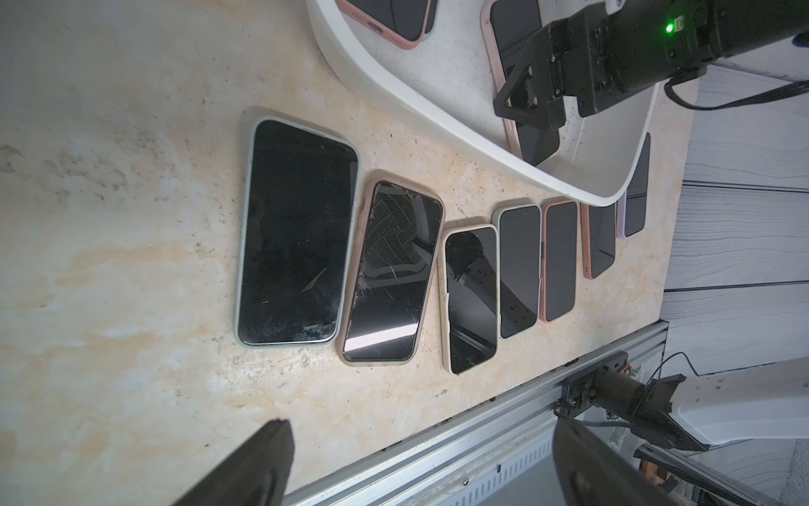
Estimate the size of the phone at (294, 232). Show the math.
Physical span ≈ 15.0 cm
Edges: (283, 344), (306, 127)
Apparent span = √((306 − 283)² + (344 − 127)²) = 218 px
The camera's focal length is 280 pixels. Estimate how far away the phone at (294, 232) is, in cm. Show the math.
Depth = focal length × physical span ÷ apparent span = 280 × 15.0 ÷ 218 = 19.3 cm
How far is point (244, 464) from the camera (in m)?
0.072
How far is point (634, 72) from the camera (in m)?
0.197
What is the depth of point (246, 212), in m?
0.189
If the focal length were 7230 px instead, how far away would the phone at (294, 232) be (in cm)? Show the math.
Depth = focal length × physical span ÷ apparent span = 7230 × 15.0 ÷ 218 = 497.5 cm
